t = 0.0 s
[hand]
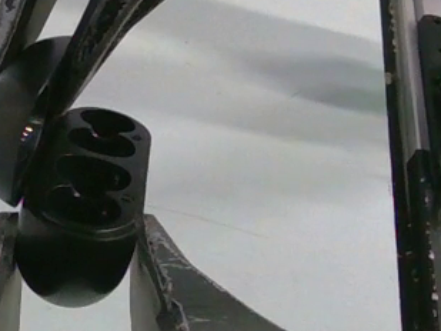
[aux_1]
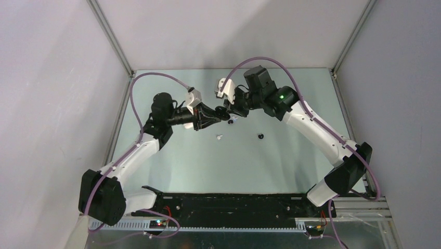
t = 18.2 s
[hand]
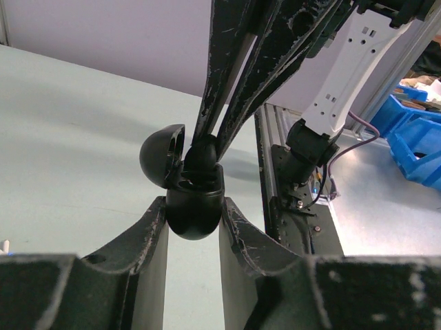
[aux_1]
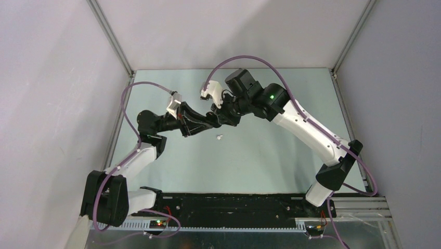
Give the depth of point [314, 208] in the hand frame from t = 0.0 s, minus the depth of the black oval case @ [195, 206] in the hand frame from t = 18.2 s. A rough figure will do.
37 cm
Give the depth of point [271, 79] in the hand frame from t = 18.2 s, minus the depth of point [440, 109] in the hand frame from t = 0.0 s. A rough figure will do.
-43 cm
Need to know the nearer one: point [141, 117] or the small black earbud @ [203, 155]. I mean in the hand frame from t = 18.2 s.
the small black earbud @ [203, 155]
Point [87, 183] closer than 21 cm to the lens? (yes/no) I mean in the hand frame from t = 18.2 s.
no
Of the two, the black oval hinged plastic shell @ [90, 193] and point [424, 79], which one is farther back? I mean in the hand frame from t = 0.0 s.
point [424, 79]
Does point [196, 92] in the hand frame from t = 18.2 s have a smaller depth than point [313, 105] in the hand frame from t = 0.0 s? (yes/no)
no
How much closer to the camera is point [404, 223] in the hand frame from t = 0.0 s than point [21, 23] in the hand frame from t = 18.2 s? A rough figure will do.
23 cm
